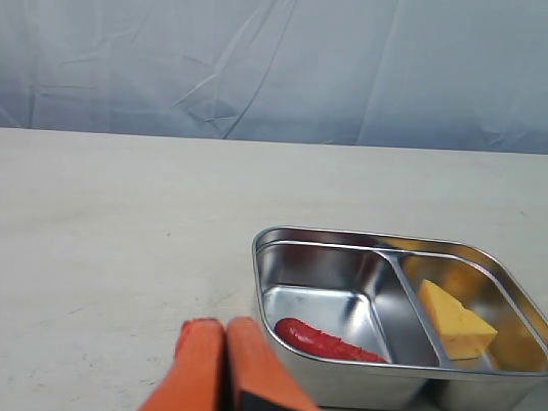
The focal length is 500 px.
- forward gripper travel left to the cheese (cm): 25
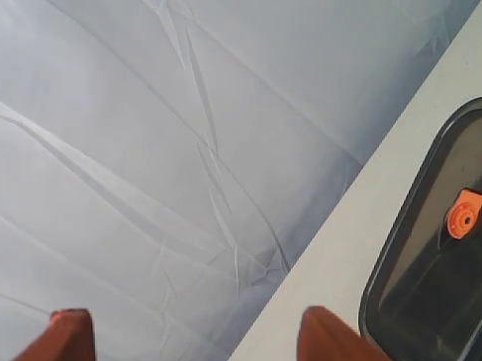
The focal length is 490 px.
- forward gripper travel left to the dark translucent lid (cm): 24
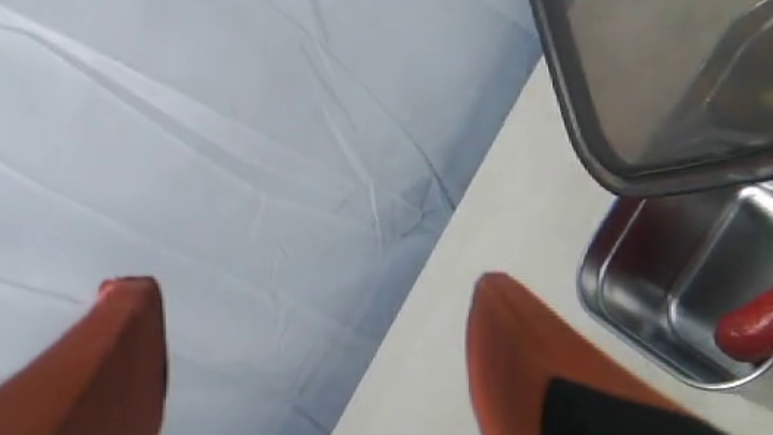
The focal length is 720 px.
- forward gripper travel left to the sausage (cm): 21
